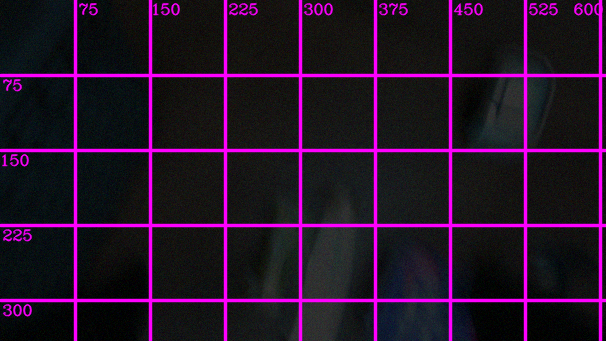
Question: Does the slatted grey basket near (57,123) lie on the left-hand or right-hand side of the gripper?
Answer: left

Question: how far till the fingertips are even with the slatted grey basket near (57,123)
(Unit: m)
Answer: roughly 0.155 m

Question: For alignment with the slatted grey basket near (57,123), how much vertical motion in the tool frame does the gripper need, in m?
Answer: up 0.002 m

